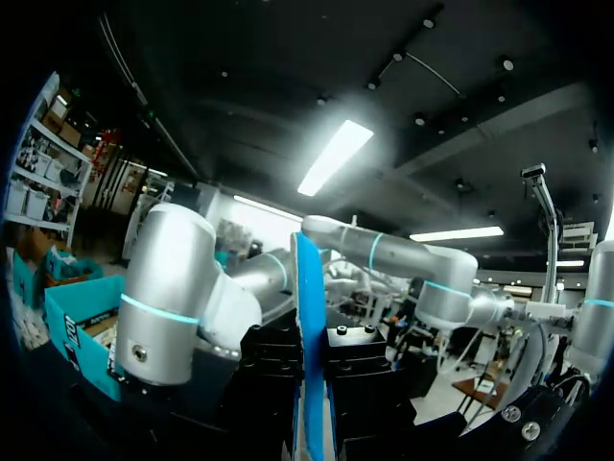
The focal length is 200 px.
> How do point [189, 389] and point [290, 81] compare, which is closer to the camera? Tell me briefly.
Point [189, 389] is nearer the lens.
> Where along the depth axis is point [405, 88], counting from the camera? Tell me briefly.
Looks like 1.36 m.
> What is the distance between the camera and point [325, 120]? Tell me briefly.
Roughly 2.16 m.
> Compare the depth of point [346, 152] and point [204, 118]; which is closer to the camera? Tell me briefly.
Point [346, 152] is closer.
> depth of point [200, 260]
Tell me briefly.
Estimated at 0.18 m.
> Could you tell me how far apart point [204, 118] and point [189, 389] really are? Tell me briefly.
About 3.36 m.
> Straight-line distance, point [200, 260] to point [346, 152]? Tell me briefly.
~2.02 m
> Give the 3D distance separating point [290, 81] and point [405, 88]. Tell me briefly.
That's roughly 1.18 m.
